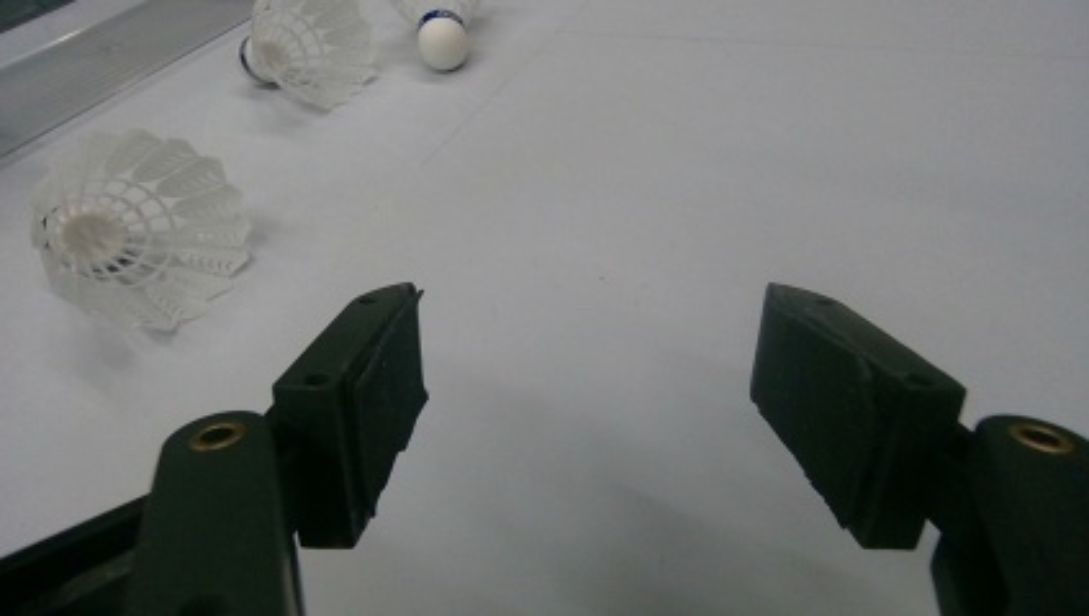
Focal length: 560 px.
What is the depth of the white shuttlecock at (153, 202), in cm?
17.7
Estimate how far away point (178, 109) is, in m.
0.314
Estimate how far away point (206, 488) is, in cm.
5.6
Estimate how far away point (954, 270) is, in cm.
16.0
